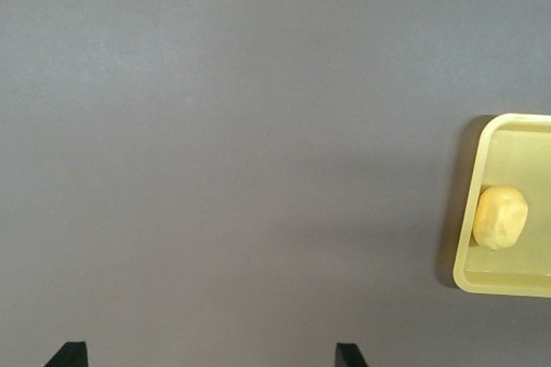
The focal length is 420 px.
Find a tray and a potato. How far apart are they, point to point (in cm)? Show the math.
Tray: at (527, 135), depth ≈ 56.3 cm
Potato: at (500, 218), depth ≈ 54.7 cm
Offset in the image plane ≈ 12.1 cm
Depth offset = 56.3 − 54.7 = 1.6 cm
Straight-line distance = √(offset in the image plane² + depth offset²) = √(12.1² + 1.6²) = 12.2 cm
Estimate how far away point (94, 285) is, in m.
0.645
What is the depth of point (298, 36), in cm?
54.4
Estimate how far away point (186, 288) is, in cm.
64.0
